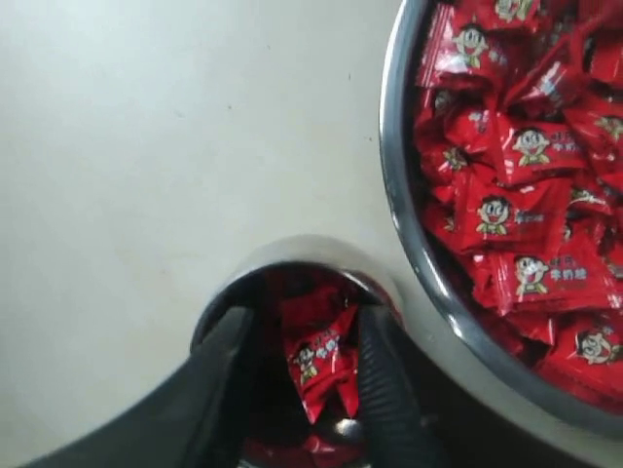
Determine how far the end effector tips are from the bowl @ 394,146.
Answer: about 8.5 centimetres
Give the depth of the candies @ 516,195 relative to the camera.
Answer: about 17.9 centimetres
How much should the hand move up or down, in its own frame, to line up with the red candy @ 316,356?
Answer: down by 4.3 centimetres
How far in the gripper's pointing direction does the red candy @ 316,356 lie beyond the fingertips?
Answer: about 5.2 centimetres
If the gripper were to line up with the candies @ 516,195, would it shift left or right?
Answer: right
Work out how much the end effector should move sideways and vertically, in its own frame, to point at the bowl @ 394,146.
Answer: right by 3.2 centimetres; up by 3.3 centimetres
